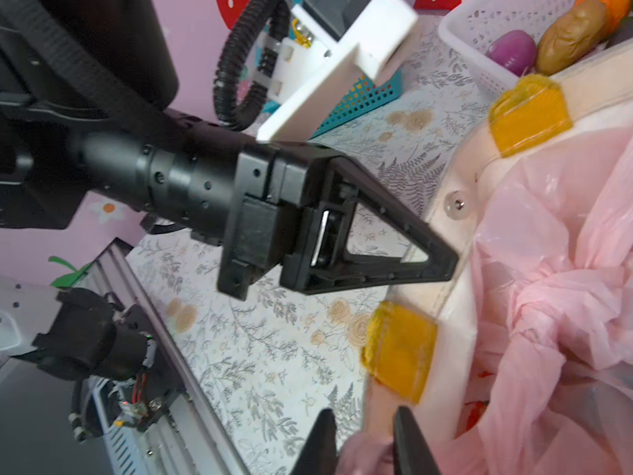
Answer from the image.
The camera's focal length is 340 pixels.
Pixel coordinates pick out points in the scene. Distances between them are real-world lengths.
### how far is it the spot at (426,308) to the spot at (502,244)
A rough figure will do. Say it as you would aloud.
fifty millimetres

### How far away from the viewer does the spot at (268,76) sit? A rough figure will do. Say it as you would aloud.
one hundred seventy-three millimetres

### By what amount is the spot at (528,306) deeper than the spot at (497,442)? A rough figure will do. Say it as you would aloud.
twenty-five millimetres

